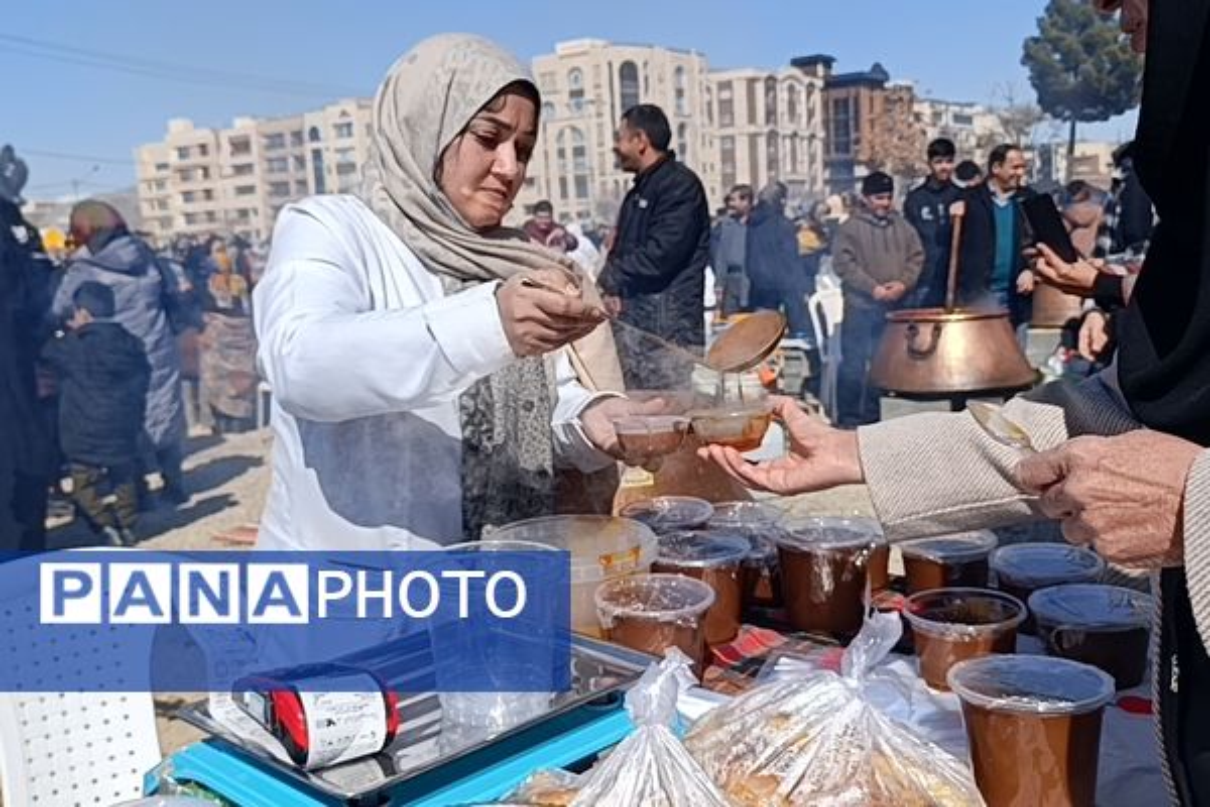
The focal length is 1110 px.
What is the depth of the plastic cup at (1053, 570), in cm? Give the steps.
Edges: (1028, 627), (1105, 567)
Physical size ≈ 15.5 cm
Size in pixels = √((1105 − 1028)² + (627 − 567)²) = 98 px
Depth = focal length × physical size ÷ size in pixels = 1110 × 15.5 ÷ 98 = 175.6 cm
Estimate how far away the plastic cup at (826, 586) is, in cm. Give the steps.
Edges: (839, 516), (840, 641)
Physical size ≈ 20.1 cm
Size in pixels = √((840 − 839)² + (641 − 516)²) = 125 px
Depth = focal length × physical size ÷ size in pixels = 1110 × 20.1 ÷ 125 = 178.5 cm
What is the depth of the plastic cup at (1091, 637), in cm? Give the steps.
Edges: (1028, 607), (1155, 607)
Physical size ≈ 17.6 cm
Size in pixels = 1155 − 1028 = 127 px
Depth = focal length × physical size ÷ size in pixels = 1110 × 17.6 ÷ 127 = 153.8 cm
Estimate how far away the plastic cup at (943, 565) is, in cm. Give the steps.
Edges: (901, 554), (997, 545)
Physical size ≈ 15.9 cm
Size in pixels = √((997 − 901)² + (554 − 545)²) = 96 px
Depth = focal length × physical size ÷ size in pixels = 1110 × 15.9 ÷ 96 = 183.8 cm
